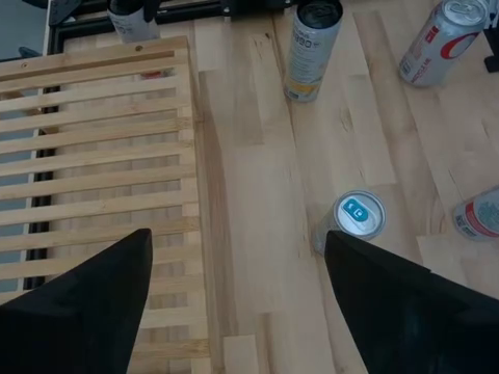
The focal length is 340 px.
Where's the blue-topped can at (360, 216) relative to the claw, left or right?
right

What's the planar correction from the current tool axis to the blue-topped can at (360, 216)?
right by 13.3cm and down by 8.5cm

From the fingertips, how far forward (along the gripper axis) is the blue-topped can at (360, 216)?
~21.4cm

